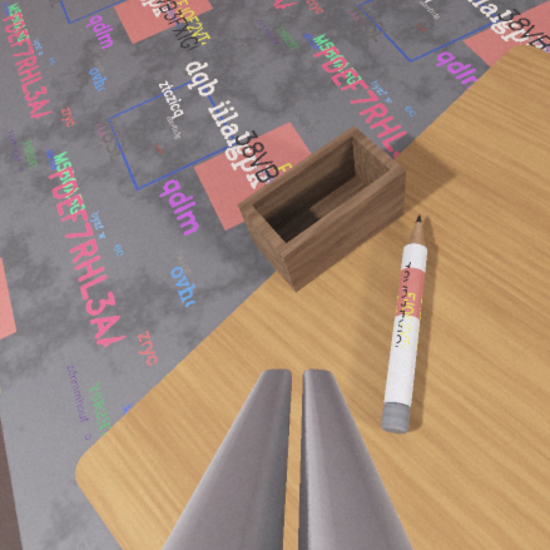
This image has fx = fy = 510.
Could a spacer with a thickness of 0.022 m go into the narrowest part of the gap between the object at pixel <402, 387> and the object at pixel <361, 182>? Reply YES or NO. NO.
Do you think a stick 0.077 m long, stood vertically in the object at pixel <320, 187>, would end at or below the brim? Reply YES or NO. NO.
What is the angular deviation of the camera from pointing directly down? 30 degrees.
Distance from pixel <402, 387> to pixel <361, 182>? 0.135 m.
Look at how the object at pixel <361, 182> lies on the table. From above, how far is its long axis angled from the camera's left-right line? 35 degrees.
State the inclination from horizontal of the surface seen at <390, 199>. 90 degrees.
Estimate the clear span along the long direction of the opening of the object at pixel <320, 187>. 0.071 m.
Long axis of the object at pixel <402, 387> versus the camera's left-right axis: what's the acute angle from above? 77 degrees.
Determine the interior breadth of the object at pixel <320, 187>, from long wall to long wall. 0.033 m.
